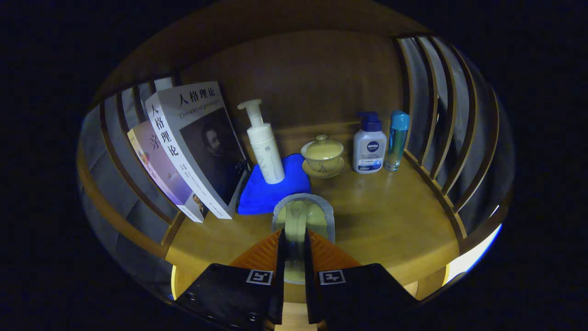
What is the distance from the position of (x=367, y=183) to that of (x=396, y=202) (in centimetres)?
7.3

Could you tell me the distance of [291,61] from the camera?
0.21 metres

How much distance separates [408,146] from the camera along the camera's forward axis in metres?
0.29

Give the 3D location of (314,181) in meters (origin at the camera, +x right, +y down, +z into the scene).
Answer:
(0.034, 0.022, 0.298)

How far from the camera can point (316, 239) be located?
114 mm

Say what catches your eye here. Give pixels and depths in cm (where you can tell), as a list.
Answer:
- white pump-top lotion bottle [369,145]: 23.9 cm
- slim blue bottle [397,140]: 22.8 cm
- saucer [325,174]: 28.6 cm
- blue cloth [268,193]: 25.7 cm
- slatted railing [113,148]
- white pump bottle [265,147]: 24.1 cm

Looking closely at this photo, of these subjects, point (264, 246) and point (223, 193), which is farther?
point (223, 193)

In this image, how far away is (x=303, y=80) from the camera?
9.62 inches

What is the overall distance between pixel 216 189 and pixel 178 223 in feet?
0.53

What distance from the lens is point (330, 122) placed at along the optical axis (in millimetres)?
305

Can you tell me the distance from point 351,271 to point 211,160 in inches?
9.49

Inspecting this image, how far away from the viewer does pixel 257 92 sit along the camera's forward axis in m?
0.26

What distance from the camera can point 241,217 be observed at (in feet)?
0.81

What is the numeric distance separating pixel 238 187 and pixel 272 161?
100 mm

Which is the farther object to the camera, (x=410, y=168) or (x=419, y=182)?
(x=410, y=168)

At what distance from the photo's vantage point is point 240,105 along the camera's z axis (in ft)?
0.63

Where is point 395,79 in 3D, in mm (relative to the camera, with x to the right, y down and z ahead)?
(213, -231, 212)

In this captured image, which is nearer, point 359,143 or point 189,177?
point 189,177
